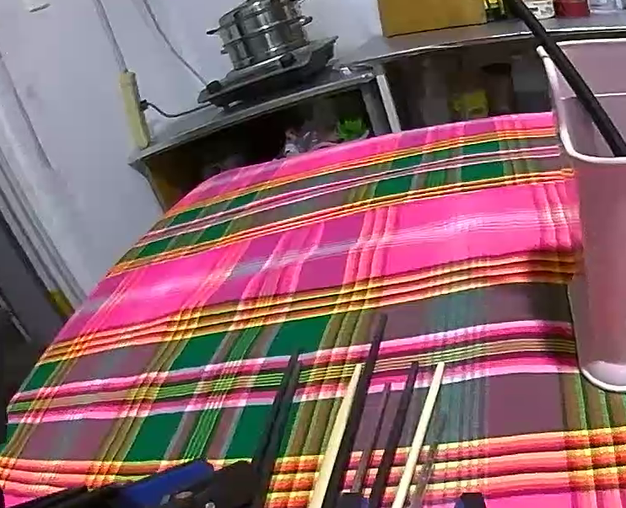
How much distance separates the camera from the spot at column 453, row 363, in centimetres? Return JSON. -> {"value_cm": 25.2}
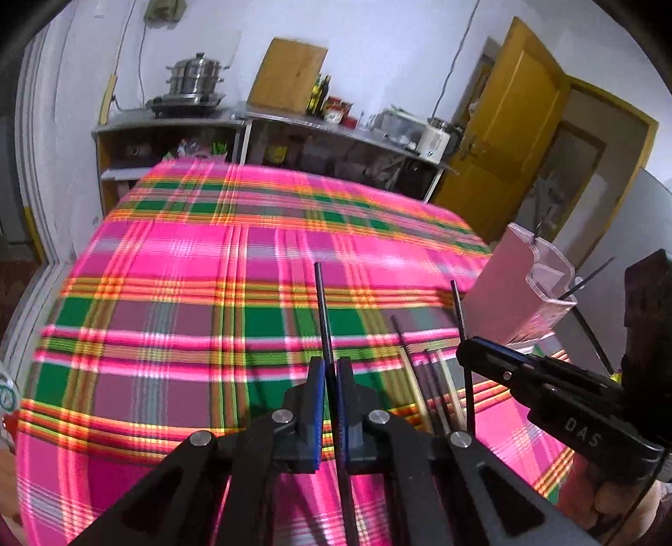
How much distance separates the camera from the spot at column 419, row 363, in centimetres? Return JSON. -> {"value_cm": 24.3}
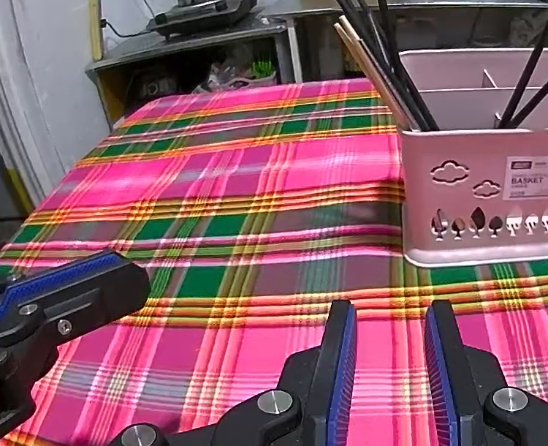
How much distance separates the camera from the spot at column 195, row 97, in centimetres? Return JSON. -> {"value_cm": 79.0}
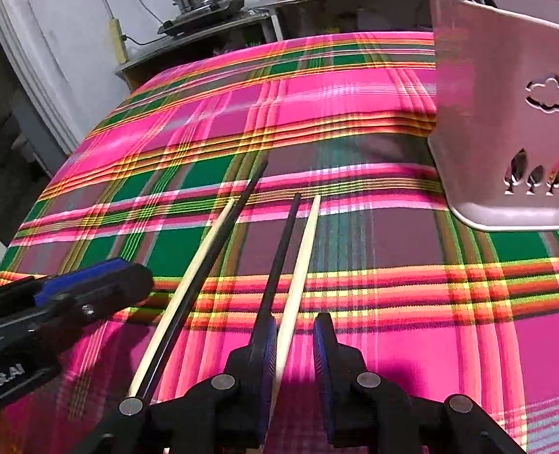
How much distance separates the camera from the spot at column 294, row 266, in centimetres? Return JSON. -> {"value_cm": 14.9}
